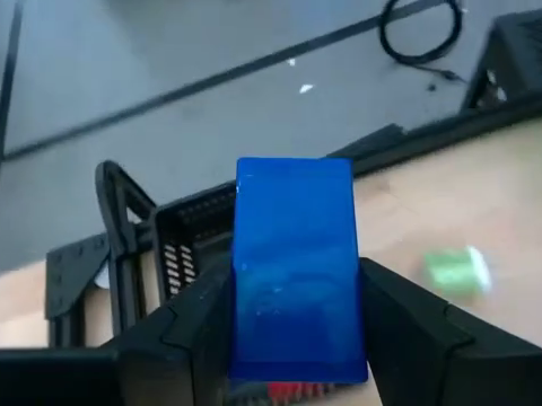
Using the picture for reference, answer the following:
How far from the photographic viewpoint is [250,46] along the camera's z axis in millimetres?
1656

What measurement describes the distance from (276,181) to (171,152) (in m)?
1.421

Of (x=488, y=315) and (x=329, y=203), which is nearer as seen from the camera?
(x=329, y=203)

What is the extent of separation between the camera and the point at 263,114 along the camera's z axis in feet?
4.784

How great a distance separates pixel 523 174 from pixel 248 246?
0.282 metres

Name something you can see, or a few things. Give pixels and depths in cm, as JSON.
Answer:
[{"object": "black bin", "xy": [189, 229], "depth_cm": 29.5}, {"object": "blue rectangular block", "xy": [296, 259], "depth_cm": 9.9}]

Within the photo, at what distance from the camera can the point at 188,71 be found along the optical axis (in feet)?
5.453

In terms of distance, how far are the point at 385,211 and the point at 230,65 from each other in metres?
1.485

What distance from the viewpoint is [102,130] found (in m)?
1.594

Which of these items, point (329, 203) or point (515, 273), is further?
point (515, 273)

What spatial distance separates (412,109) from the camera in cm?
133.4

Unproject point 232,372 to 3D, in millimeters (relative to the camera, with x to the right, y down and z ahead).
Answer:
(-10, 42, 89)

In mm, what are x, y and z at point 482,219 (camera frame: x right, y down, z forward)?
(160, 13, 282)

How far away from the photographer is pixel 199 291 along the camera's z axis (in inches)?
3.17

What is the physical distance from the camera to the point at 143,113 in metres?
1.593

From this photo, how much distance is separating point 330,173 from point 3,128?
213.2cm

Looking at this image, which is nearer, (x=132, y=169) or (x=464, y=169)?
(x=464, y=169)

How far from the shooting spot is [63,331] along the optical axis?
277mm
